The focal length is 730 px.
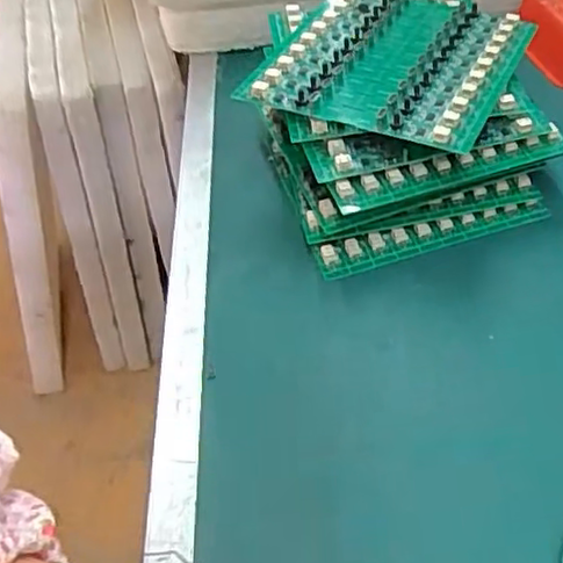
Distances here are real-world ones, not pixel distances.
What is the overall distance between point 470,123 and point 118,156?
710mm

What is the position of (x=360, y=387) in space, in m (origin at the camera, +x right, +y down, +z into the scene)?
(0.040, 0.051, 0.354)

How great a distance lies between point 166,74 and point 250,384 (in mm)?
669

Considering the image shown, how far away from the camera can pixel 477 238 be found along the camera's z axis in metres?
0.41

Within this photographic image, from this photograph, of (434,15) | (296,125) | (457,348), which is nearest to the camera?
(457,348)

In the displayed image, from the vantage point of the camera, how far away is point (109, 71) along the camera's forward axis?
97.0 centimetres

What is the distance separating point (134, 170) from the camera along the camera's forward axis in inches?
39.78

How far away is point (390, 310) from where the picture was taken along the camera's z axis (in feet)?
1.25

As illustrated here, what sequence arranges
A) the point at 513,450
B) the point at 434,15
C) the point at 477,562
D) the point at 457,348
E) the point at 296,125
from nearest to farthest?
1. the point at 477,562
2. the point at 513,450
3. the point at 457,348
4. the point at 296,125
5. the point at 434,15

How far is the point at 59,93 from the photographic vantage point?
935 millimetres

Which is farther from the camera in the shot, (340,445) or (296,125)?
(296,125)

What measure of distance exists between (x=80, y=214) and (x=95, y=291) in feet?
0.58

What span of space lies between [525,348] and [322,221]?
0.13 metres

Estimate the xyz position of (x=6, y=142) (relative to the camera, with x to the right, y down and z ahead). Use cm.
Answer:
(-33.3, -17.7, 98.6)

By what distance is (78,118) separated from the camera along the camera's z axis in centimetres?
95.1

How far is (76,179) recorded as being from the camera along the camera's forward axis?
1.01 m

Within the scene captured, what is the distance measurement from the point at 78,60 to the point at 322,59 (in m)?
0.67

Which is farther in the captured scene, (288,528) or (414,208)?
(414,208)

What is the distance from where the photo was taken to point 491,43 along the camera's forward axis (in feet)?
1.34

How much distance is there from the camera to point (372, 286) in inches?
15.55

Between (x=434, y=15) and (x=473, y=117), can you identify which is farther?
(x=434, y=15)

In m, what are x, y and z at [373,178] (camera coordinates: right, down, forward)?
(0.050, -0.055, 0.383)

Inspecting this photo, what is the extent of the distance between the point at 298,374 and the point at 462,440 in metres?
0.09
